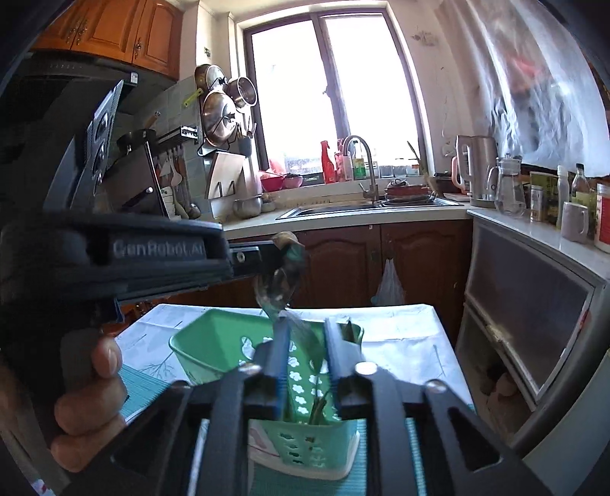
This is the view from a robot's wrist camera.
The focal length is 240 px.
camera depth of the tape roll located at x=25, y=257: can't see any tape roll
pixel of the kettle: x=477, y=168
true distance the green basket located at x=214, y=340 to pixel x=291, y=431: 9.9 cm
